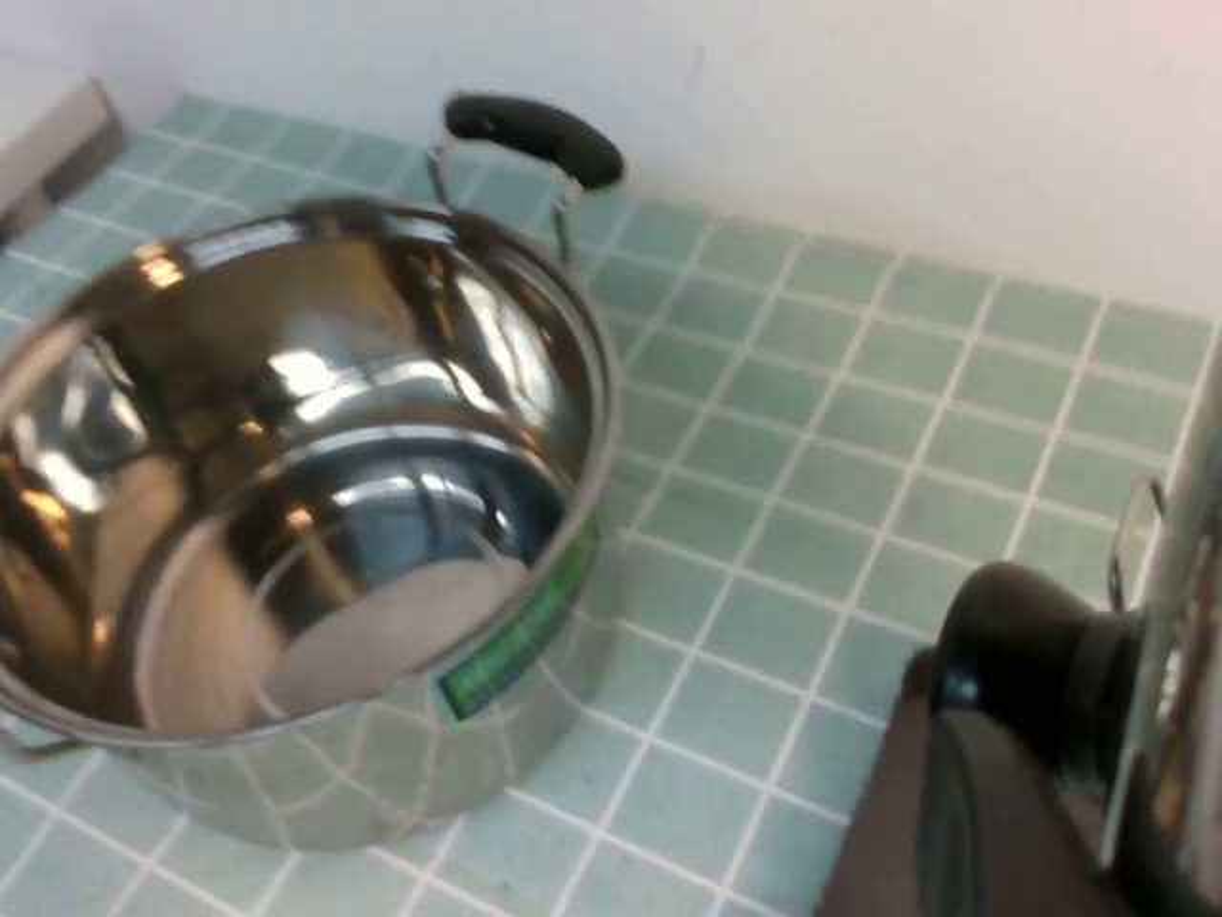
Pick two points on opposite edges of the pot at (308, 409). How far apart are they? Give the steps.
True size: about 24.0 cm
Opposite edges: (309, 203), (309, 847)
Size in the image = 847 - 203 = 644 px
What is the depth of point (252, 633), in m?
0.47
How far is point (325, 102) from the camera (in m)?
0.67
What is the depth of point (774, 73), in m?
0.52
